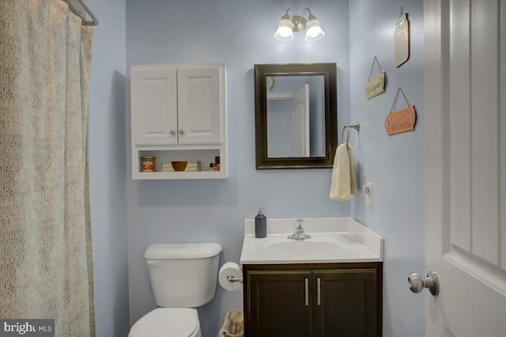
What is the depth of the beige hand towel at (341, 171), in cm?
179.0
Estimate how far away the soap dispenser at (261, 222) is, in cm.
194.9
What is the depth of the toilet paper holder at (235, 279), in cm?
175.1
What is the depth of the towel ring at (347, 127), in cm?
185.6
